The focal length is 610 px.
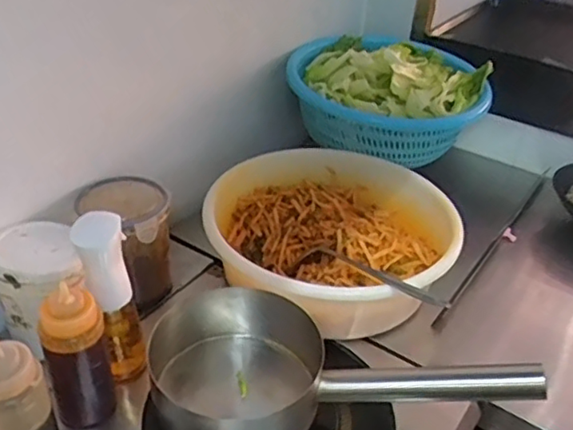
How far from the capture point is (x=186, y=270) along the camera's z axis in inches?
38.29

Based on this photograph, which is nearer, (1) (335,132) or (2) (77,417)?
(2) (77,417)

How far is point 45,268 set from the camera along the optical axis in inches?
28.40

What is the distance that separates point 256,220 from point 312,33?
73.7cm

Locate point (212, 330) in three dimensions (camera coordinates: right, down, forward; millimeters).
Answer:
(-99, 154, 808)

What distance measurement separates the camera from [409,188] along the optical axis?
102.8 cm

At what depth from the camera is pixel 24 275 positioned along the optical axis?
0.698 meters

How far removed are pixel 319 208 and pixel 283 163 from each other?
0.130m

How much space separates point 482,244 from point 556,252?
16.0cm

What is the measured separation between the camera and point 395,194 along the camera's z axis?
1051 mm

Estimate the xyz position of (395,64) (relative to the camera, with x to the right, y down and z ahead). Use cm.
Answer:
(19.4, -27.0, 109.5)

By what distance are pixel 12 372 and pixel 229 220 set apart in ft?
1.563

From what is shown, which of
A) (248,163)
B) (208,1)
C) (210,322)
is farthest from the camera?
(208,1)

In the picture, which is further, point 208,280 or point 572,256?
point 572,256

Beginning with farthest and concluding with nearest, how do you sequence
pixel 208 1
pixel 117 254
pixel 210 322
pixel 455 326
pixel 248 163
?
pixel 208 1, pixel 248 163, pixel 455 326, pixel 210 322, pixel 117 254

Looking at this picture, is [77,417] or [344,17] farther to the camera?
[344,17]

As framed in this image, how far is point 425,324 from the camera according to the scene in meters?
0.884

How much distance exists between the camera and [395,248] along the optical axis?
902 mm

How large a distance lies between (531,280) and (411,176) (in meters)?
0.263

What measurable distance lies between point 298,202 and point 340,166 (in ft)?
0.389

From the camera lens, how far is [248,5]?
1.298m

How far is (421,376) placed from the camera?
66.4 centimetres

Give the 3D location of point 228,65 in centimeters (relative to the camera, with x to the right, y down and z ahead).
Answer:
(-13.8, -35.1, 142.7)
